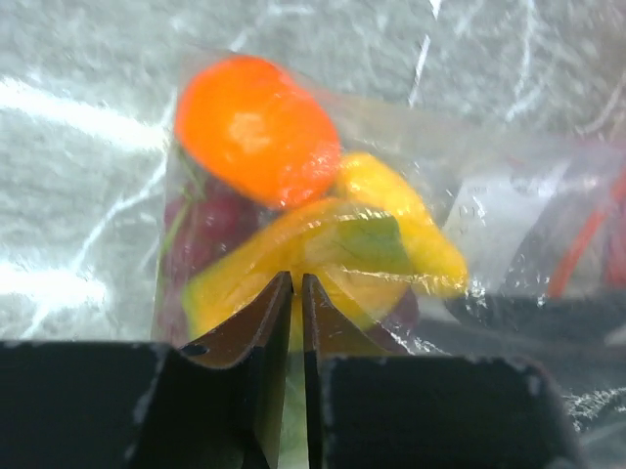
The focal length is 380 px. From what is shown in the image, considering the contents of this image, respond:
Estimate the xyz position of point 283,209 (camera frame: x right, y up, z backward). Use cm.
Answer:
(-1.4, 1.3, -18.3)

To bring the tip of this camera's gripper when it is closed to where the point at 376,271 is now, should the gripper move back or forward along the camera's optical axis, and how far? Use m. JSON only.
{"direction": "forward", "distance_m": 0.040}

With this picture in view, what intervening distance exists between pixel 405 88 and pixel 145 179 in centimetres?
18.2

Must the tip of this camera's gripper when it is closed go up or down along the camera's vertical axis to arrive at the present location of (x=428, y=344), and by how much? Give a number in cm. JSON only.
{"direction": "down", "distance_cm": 4.2}

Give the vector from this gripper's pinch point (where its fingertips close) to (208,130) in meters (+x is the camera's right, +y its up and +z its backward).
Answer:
(-0.040, 0.065, -0.021)

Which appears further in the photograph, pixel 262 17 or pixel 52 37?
pixel 262 17

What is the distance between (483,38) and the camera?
0.931 ft

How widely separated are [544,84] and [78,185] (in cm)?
34.7

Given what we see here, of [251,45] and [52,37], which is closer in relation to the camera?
[52,37]

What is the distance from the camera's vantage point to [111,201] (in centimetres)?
21.1

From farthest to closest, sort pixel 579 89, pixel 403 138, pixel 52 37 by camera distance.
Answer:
pixel 579 89, pixel 403 138, pixel 52 37

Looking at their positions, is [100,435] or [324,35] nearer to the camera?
[100,435]

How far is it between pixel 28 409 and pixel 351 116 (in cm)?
24.8

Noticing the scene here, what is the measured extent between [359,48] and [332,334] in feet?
0.727

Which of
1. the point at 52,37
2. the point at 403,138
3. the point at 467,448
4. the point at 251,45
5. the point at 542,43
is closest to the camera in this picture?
the point at 467,448

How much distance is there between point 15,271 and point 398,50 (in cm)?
26.8

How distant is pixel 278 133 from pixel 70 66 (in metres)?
0.119

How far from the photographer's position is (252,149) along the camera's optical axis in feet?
0.568

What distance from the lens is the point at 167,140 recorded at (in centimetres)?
21.7

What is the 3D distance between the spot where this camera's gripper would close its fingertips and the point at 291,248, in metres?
0.025

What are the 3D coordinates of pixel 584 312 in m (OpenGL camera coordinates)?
(0.161, -0.045, -0.224)

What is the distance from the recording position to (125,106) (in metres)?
0.208

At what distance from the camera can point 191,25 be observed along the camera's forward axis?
0.702 ft

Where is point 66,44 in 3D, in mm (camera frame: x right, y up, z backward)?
(-127, 99, -195)

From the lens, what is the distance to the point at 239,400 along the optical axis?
0.048 metres

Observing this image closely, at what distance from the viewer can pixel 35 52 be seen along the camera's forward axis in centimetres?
19.1

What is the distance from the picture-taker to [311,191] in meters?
0.187
